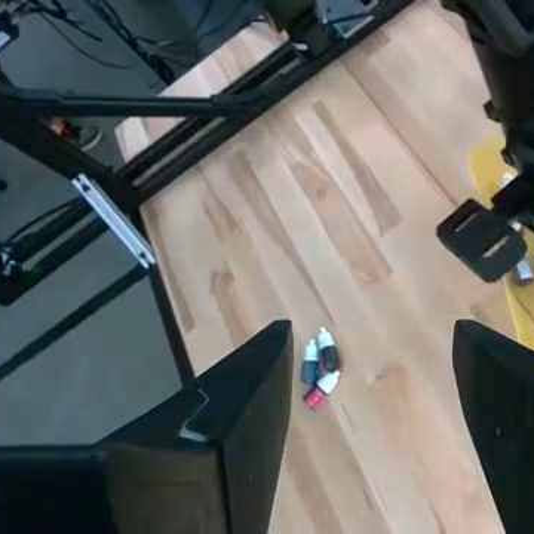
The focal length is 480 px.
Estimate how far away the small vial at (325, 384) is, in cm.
50.1
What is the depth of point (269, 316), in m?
0.585
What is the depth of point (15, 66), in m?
2.071
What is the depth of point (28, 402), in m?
1.824
